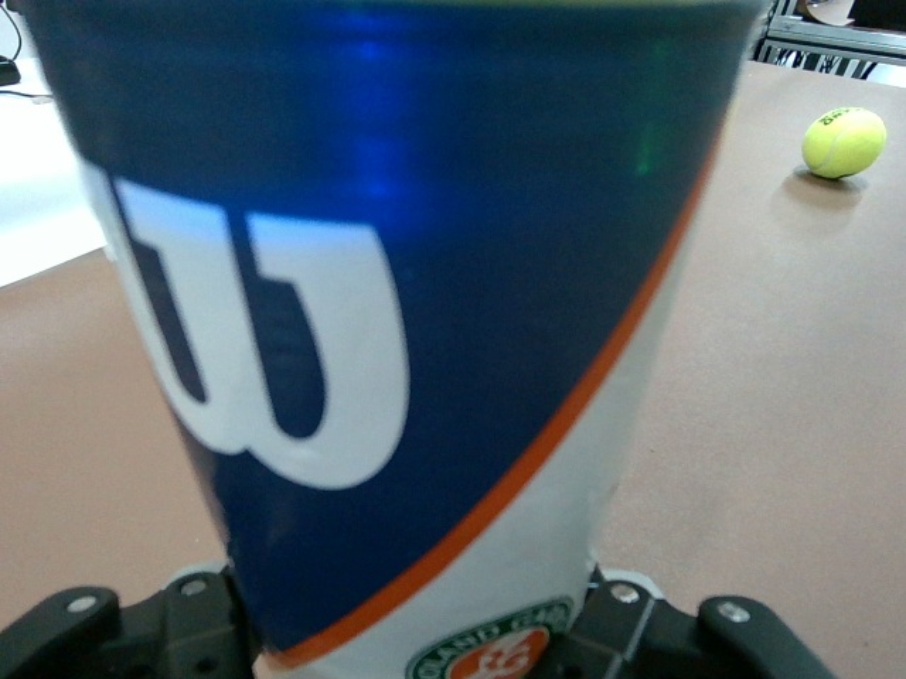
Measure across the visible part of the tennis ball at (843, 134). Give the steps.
Actual size: about 6.4 cm
Edge pixels: (843, 108), (843, 176)
Apparent size = 176 - 108 = 68 px
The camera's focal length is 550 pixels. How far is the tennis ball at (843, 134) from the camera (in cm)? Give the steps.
Depth = focal length * actual size / apparent size = 550 * 6.4 / 68 = 51.8 cm
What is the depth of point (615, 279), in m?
0.066
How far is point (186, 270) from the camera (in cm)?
6.1
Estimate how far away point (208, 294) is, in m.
0.062
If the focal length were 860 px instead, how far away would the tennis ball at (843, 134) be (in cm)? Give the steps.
Depth = focal length * actual size / apparent size = 860 * 6.4 / 68 = 80.9 cm
